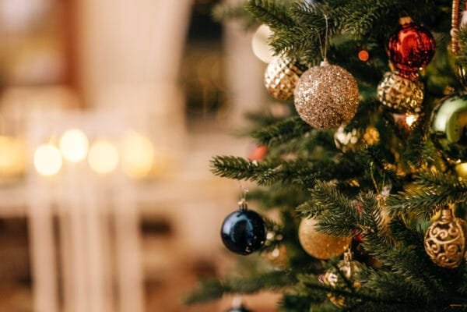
pixel x=395, y=256 further than 60cm from cam
True or false? Answer: true
In this image, is the gold glitter ornament @ x=326, y=96 over 150cm away from the camera? True or false? Answer: false
dist pixel x=370, y=84 to the ornament hanging string @ x=326, y=40? Report lengths in centimetres. Tell me briefly. Answer: Best guess: 15.7cm.
what depth is the navy blue ornament @ x=244, y=231 at
Report lengths in centimetres. Tell me briefly. Answer: Maybe 113.5cm.
Where along the depth axis is the ornament hanging string @ x=326, y=40, counting from the camera? Report lengths in centimetres. Tell me briefly. Answer: Estimated at 106.1cm.
